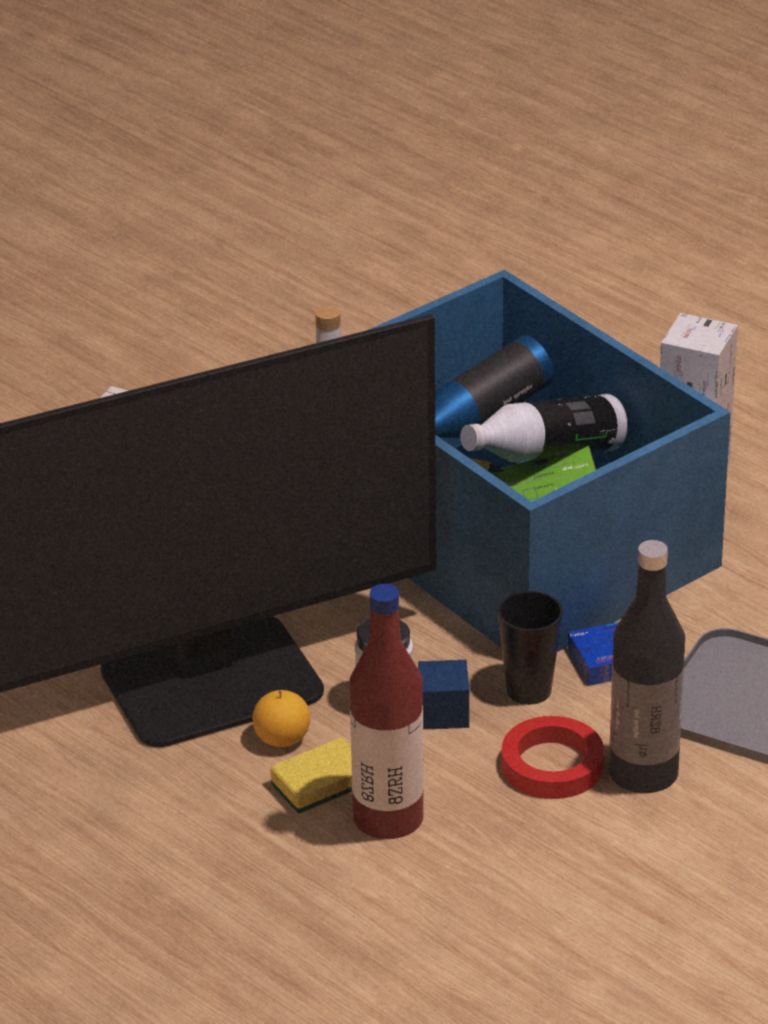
Before the grasp: does the sponge at pixel x=314, y=775 fit within a 0.037 m grip aperture? (yes/no) no
For my lab report, what is the width of the roll of tape in metres? 0.11 m
How wide is the bottle at pixel x=550, y=428 where the fingers would close on it in metres? 0.06 m
